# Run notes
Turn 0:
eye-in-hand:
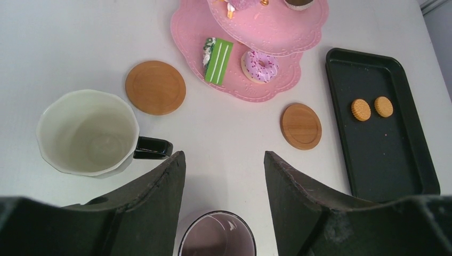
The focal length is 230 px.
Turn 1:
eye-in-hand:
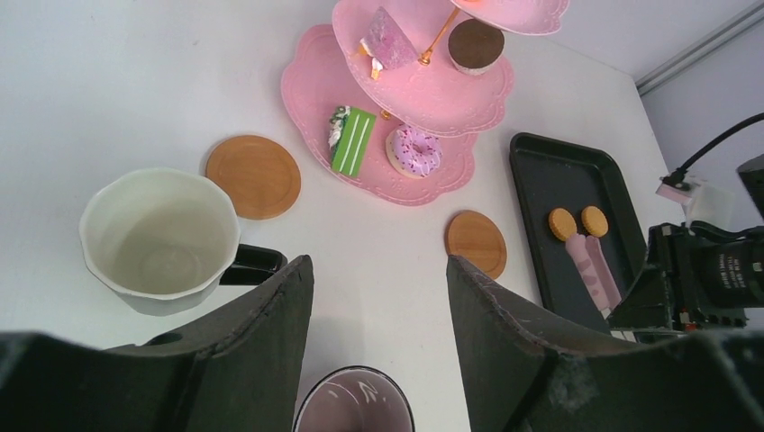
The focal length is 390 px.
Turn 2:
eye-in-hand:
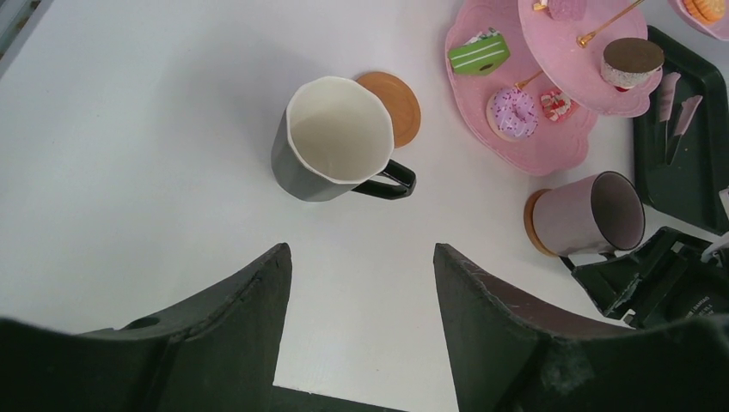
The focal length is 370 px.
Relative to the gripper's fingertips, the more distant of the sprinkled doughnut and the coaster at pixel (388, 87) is the sprinkled doughnut.
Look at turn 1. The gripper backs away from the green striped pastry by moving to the right.
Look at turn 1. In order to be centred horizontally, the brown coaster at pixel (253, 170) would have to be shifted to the right.
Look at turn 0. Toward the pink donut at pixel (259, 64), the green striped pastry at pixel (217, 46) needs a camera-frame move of 0.073 metres right, 0.016 metres down and 0.041 metres forward.
